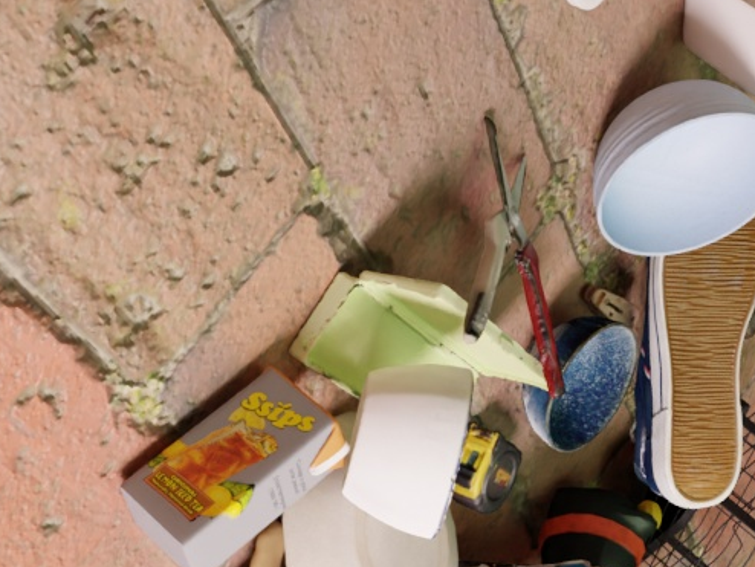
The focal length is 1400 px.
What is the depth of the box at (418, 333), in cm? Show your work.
Endpoints: (290, 353), (522, 345)
Physical span ≈ 16.1 cm
Span in the image = √((522 - 290)² + (353 - 345)²) = 232 px
Depth = focal length × physical span / span in the image = 1400 × 16.1 / 232 = 97.2 cm
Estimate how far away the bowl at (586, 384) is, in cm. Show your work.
Endpoints: (613, 321), (549, 446)
Physical span ≈ 11.3 cm
Span in the image = √((613 - 549)² + (446 - 321)²) = 140 px
Depth = focal length × physical span / span in the image = 1400 × 11.3 / 140 = 113.0 cm
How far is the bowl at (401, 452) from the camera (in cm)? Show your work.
Endpoints: (436, 364), (396, 531)
Physical span ≈ 11.1 cm
Span in the image = √((436 - 396)² + (531 - 364)²) = 172 px
Depth = focal length × physical span / span in the image = 1400 × 11.1 / 172 = 90.3 cm
